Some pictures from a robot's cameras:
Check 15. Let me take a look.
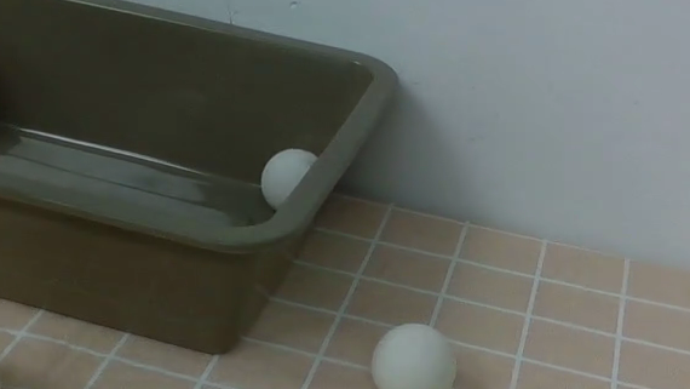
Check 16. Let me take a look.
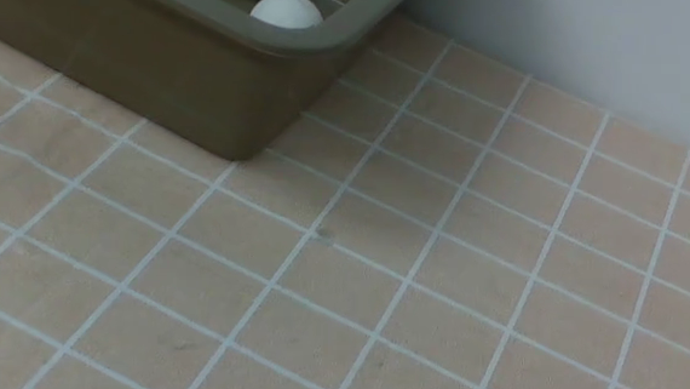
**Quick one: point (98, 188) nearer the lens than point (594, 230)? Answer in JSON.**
{"result": true}

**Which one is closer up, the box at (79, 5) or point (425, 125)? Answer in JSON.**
{"result": "box at (79, 5)"}

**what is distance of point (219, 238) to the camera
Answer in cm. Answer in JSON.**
{"result_cm": 46.5}

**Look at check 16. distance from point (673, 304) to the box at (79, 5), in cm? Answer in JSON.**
{"result_cm": 29.9}

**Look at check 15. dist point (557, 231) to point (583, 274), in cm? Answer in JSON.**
{"result_cm": 3.9}

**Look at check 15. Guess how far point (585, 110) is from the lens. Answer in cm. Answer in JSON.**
{"result_cm": 63.2}

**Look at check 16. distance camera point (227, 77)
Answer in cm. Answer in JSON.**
{"result_cm": 46.0}

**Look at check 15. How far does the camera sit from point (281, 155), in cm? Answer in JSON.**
{"result_cm": 65.2}

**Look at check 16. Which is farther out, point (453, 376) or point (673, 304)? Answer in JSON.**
{"result": "point (673, 304)"}

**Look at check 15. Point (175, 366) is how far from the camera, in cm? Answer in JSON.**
{"result_cm": 52.9}

